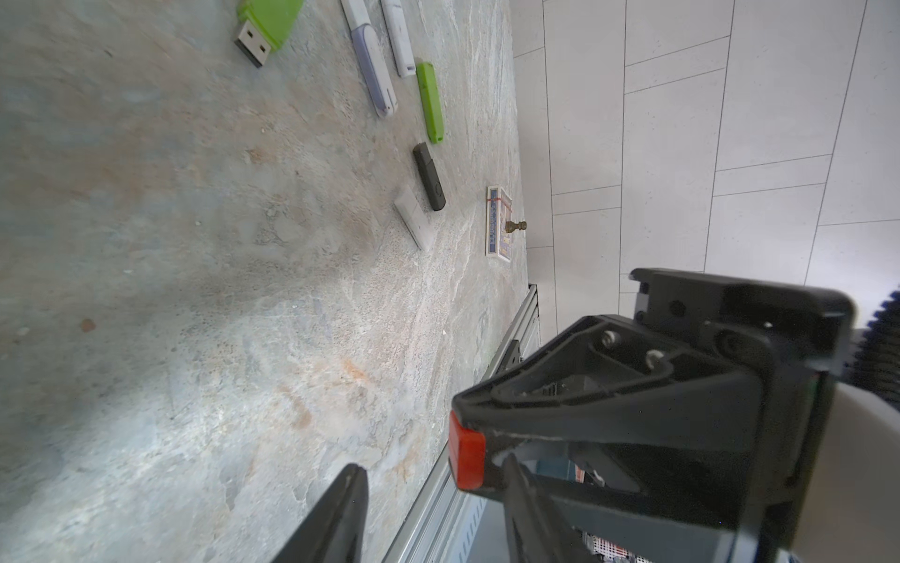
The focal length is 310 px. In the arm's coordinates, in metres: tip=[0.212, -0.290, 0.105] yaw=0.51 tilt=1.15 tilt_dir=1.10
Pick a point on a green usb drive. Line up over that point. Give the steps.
Green usb drive: pixel (423, 69)
Where the gripper would land: (253, 425)
Offset right in the image ≈ 0.120 m
Offset up in the image ≈ 0.229 m
Image right, in the arm's axes = (cos(yaw), sin(yaw)) = (cos(0.51), sin(0.51)) = (0.873, 0.488)
Image up, in the arm's axes = (-sin(yaw), cos(yaw)) = (-0.488, 0.873)
Move = offset right × image right + offset up × image up = 0.120 × (0.873, 0.488) + 0.229 × (-0.488, 0.873) = (-0.007, 0.258) m
Goal = tip + move = (0.212, -0.290) + (-0.007, 0.258) = (0.205, -0.032) m
Length of the move = √((-0.007)² + 0.258²) = 0.258 m
Lined up already (within 0.02 m)? 0.258 ≥ 0.02, so no
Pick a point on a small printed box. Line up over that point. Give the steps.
Small printed box: pixel (498, 247)
Where the gripper would land: (253, 425)
Offset right in the image ≈ 0.291 m
Offset up in the image ≈ 0.123 m
Image right, in the arm's axes = (cos(yaw), sin(yaw)) = (cos(0.51), sin(0.51)) = (0.873, 0.488)
Image up, in the arm's axes = (-sin(yaw), cos(yaw)) = (-0.488, 0.873)
Move = offset right × image right + offset up × image up = 0.291 × (0.873, 0.488) + 0.123 × (-0.488, 0.873) = (0.194, 0.249) m
Goal = tip + move = (0.212, -0.290) + (0.194, 0.249) = (0.406, -0.041) m
Length of the move = √(0.194² + 0.249²) = 0.316 m
Lined up already (within 0.02 m)? 0.316 ≥ 0.02, so no
